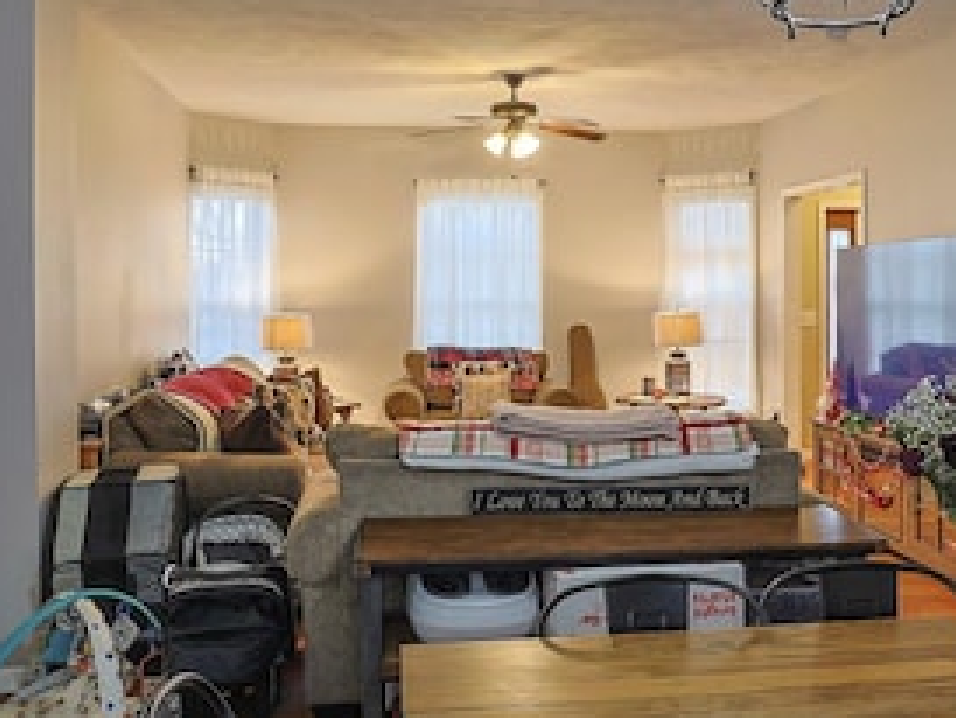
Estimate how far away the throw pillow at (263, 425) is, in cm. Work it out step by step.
Opposite edges: (220, 437), (296, 437)
Physical size ≈ 34.2 cm
Size in pixels = 296 − 220 = 76 px
Focal length ≈ 1050 px
Depth = focal length × physical size ÷ size in pixels = 1050 × 34.2 ÷ 76 = 472.5 cm
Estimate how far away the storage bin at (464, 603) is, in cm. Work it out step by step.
Opposite edges: (405, 609), (540, 603)
Physical size ≈ 39.6 cm
Size in pixels = √((540 − 405)² + (609 − 603)²) = 135 px
Depth = focal length × physical size ÷ size in pixels = 1050 × 39.6 ÷ 135 = 308.0 cm
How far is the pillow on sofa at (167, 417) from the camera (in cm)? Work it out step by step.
Opposite edges: (115, 424), (218, 424)
Physical size ≈ 43.4 cm
Size in pixels = 218 − 115 = 103 px
Depth = focal length × physical size ÷ size in pixels = 1050 × 43.4 ÷ 103 = 442.4 cm
